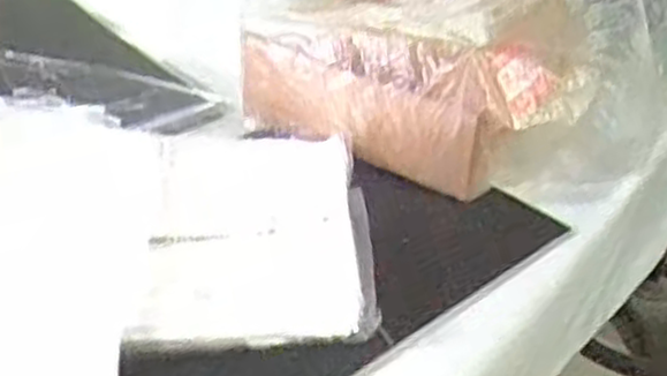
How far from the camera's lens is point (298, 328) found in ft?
1.715

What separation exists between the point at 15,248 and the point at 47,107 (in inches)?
5.45

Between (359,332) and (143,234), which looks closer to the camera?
(359,332)

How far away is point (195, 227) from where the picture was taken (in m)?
0.589

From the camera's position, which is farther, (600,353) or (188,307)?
(600,353)

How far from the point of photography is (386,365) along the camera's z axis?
53.8 centimetres

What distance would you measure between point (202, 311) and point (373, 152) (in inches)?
7.76

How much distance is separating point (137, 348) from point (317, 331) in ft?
0.333

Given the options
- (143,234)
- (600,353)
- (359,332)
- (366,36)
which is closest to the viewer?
(359,332)

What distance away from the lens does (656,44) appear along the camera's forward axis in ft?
2.311

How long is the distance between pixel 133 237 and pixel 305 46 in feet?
0.647

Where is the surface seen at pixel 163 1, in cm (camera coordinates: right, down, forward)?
(-19.4, -21.2, 101.5)

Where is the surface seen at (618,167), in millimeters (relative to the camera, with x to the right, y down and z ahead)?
(219, -15, 669)

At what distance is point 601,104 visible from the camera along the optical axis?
0.640m

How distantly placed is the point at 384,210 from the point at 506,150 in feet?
0.325

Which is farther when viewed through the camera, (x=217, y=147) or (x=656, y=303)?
(x=656, y=303)

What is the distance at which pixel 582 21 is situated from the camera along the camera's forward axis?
70.2 centimetres

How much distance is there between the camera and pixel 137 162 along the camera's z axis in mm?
643

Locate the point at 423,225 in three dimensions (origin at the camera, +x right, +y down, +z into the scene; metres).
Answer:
(0.067, 0.028, 0.661)

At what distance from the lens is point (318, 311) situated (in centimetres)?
53.0

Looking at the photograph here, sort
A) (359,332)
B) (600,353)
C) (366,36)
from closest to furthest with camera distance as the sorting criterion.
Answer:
1. (359,332)
2. (366,36)
3. (600,353)

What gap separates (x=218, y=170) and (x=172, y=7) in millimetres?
419

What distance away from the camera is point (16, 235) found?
0.581 m
